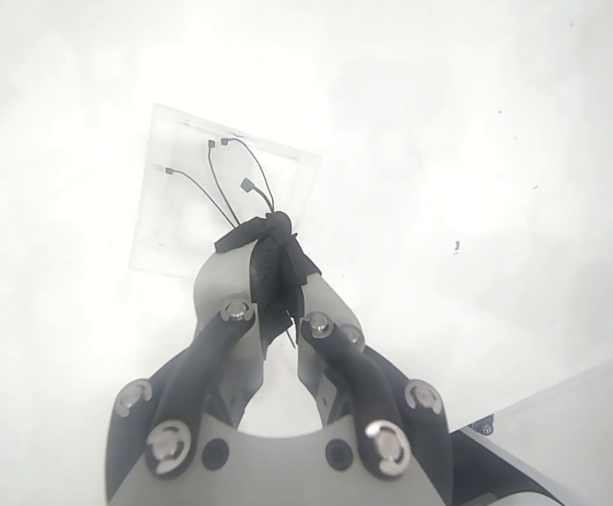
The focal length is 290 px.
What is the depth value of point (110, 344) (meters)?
~0.215 meters
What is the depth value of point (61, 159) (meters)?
~0.172 meters
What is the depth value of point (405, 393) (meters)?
~0.078 meters
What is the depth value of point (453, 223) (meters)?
~0.248 meters
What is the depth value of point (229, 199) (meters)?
~0.203 meters
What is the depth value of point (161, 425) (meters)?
~0.060 meters
